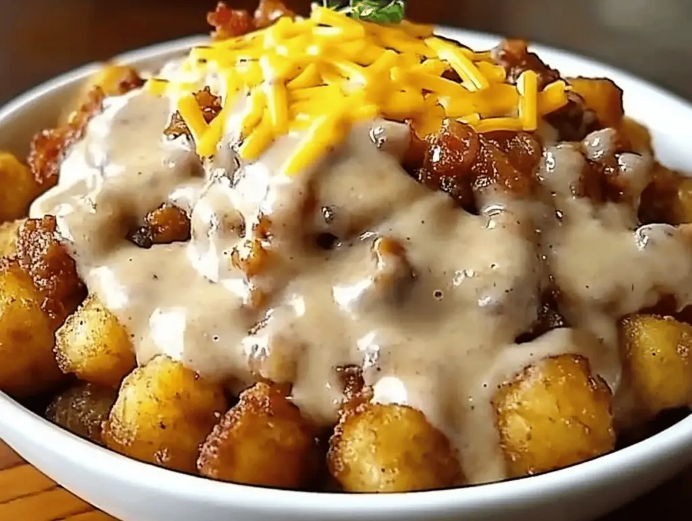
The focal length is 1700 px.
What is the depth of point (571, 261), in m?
0.351
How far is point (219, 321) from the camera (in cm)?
34.3
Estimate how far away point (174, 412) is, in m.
0.335
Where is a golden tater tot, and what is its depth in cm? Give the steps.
Pixel: (391, 452)
Endpoints: (330, 440), (459, 463)
Apparent size = √((459 - 330)² + (463 - 440)²) = 131 px
Physical size ≈ 2.5 cm
Depth = focal length × physical size / apparent size = 1700 × 2.5 / 131 = 32.4 cm
